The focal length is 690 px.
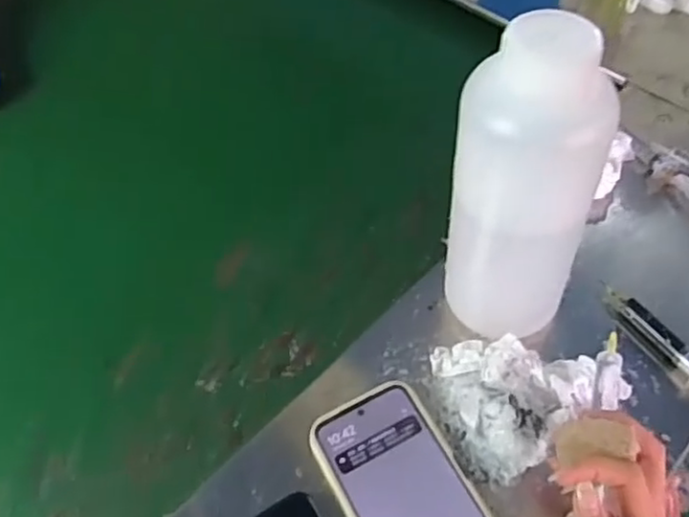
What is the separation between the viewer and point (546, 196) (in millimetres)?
424

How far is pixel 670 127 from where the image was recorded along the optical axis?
65.9cm

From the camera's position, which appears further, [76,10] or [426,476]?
[76,10]

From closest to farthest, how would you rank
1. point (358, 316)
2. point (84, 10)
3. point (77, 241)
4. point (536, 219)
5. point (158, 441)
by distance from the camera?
point (536, 219) < point (158, 441) < point (358, 316) < point (77, 241) < point (84, 10)

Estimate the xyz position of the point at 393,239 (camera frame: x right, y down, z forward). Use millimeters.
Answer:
(48, -18, 643)

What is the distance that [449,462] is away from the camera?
1.530ft

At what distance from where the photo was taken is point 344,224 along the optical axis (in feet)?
2.187

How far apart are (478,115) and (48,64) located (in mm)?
631

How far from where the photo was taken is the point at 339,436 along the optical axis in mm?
481

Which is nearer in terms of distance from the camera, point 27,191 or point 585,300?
point 585,300

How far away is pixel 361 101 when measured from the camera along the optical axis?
2.377ft

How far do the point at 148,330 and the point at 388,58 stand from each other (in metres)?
0.369

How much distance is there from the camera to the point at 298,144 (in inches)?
28.86

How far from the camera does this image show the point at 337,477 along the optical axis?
1.531 ft

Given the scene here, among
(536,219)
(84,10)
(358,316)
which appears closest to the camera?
(536,219)

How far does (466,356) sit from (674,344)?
160mm

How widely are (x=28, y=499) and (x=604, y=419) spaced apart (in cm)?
40.2

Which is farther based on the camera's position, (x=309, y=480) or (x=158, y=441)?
(x=158, y=441)

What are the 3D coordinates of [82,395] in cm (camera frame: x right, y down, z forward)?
(-20.2, 10.7, 55.7)

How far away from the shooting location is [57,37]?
865 millimetres

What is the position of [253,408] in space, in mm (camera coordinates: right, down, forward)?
(-69, 116, 546)

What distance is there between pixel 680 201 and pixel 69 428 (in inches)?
21.54

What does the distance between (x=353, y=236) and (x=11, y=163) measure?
380mm
